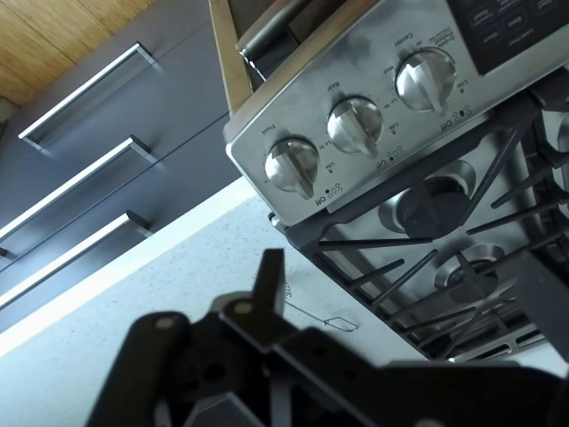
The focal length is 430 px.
is the camera less than 30 cm away from the stove @ (x=533, y=112)
Write 1 for yes and 0 for no.
0
What is the depth separation between the spot at pixel (x=397, y=174) and the spot at pixel (x=178, y=30), the farther of the two?
41.1 cm
Where along the depth axis is the spot at pixel (x=430, y=411), counting from the camera?
7.1 cm
